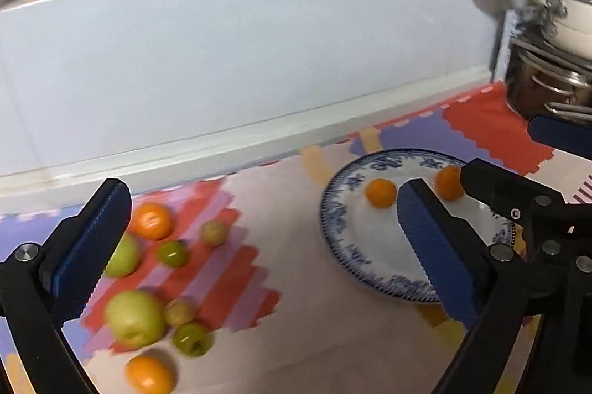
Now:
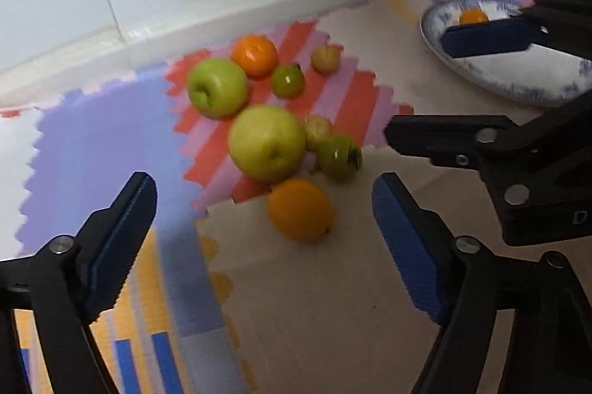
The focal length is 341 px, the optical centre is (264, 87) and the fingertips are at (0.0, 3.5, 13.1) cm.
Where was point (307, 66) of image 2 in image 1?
[198, 236]
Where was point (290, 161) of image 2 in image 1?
[147, 339]
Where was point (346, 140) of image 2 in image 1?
[196, 329]
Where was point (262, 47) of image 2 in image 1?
[159, 216]
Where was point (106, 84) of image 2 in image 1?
[37, 215]
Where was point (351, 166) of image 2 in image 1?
[195, 351]
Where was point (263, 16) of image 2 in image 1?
[173, 173]
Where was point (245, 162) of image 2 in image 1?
[114, 332]
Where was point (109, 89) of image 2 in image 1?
[39, 220]
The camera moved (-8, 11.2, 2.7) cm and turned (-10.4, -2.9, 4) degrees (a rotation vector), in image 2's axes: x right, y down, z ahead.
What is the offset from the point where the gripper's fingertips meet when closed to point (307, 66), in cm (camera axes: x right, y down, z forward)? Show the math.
Same point in image 1: (198, 236)
Lens distortion: too large to triangulate
Depth by eye ≈ 32.2 cm
Right of the camera = (x - centre x) * depth / focal length = (307 - 264) * 32.2 / 341 = 4.1 cm
Down from the camera = (y - centre y) * depth / focal length = (66 - 87) * 32.2 / 341 = -2.0 cm
Offset = (right, down, depth) - fingertips = (4.1, -2.0, 32.2) - (0.0, 3.5, 13.1) = (4.1, -5.5, 19.1) cm
Is that point where the fingertips would close? no
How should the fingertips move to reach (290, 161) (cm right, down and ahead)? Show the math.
Same point in image 1: (147, 339)
Lens distortion: too large to triangulate
Depth by eye ≈ 20.3 cm
Right of the camera = (x - centre x) * depth / focal length = (290 - 264) * 20.3 / 341 = 1.5 cm
Down from the camera = (y - centre y) * depth / focal length = (161 - 87) * 20.3 / 341 = 4.4 cm
Offset = (right, down, depth) - fingertips = (1.5, 4.4, 20.3) - (0.0, 3.5, 13.1) = (1.5, 0.9, 7.2) cm
Is that point where the fingertips would close? no
